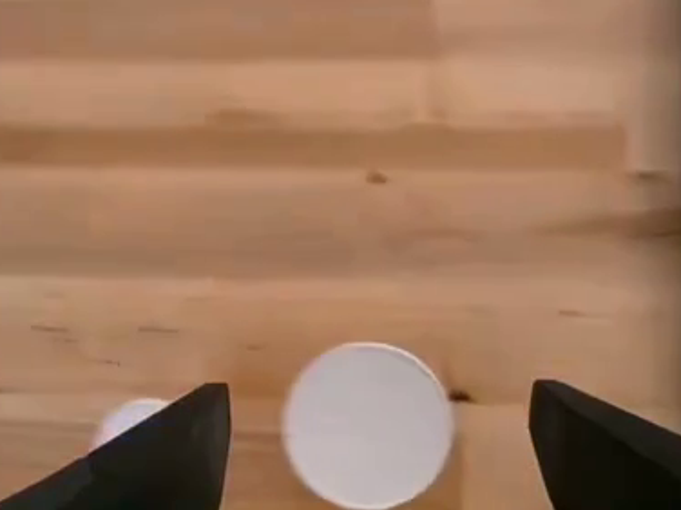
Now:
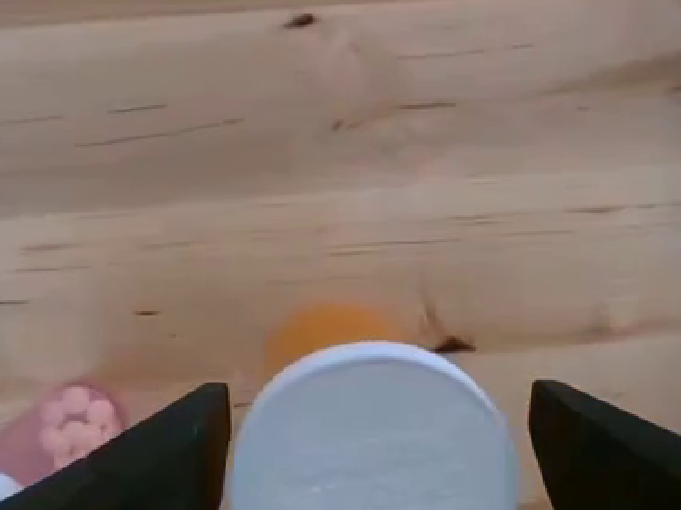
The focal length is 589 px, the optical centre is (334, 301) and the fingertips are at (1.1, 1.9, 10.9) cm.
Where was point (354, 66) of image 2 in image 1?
[407, 207]
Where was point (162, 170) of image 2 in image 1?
[276, 259]
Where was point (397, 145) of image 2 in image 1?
[433, 259]
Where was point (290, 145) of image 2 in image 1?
[362, 252]
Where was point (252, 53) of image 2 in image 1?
[344, 195]
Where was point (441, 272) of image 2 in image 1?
[457, 344]
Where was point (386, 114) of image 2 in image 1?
[427, 239]
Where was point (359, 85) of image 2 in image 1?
[410, 220]
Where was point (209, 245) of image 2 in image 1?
[300, 308]
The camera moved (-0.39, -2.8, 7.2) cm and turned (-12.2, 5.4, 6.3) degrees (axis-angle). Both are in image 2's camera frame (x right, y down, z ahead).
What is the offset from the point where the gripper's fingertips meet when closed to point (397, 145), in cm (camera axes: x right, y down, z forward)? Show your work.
Match in image 1: (433, 259)
Lens distortion: small
With the camera's turn undone = (433, 259) rotated by (12.2, -5.4, -6.3) degrees = (367, 122)
Disparity in x = 367 - 397 = -30 px
Pixels from centre = 367 - 334 = 33 px
Depth = (focal length · move right - pixels from centre · move ahead) / disparity = (589 · (-0.39) - 33 · 7.2) / (-30) = (-229.71 - 237.6) / (-30) = -467.31 / (-30) = 15.6 cm
Right of the camera = (x - centre x) · depth / focal length = (397 - 334) · 15.6 / 589 = 1.7 cm
Down from the camera = (y - centre y) · depth / focal length = (145 - 301) · 15.6 / 589 = -4.1 cm
Offset = (right, down, depth) - fingertips = (1.7, -4.1, 15.6) - (1.1, 1.9, 10.9) = (0.6, -6.0, 4.7) cm
If I closed now, would that point be between the fingertips? no
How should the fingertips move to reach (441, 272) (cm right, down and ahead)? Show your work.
Match in image 1: (457, 344)
Lens distortion: small
With the camera's turn undone = (457, 344) rotated by (12.2, -5.4, -6.3) degrees = (398, 208)
Disparity in y = 208 - 272 = -64 px
Pixels from centre = 208 - 301 = -93 px
Depth = (focal length · move down - pixels from centre · move ahead) / disparity = (589 · (-2.8) - (-93) · 7.2) / (-64) = (-1649.2 - (-669.6)) / (-64) = -979.6 / (-64) = 15.3 cm
Right of the camera = (x - centre x) · depth / focal length = (441 - 334) · 15.3 / 589 = 2.8 cm
Down from the camera = (y - centre y) · depth / focal length = (272 - 301) · 15.3 / 589 = -0.8 cm
Offset = (right, down, depth) - fingertips = (2.8, -0.8, 15.3) - (1.1, 1.9, 10.9) = (1.7, -2.7, 4.4) cm
If I closed now, would that point be between the fingertips? no
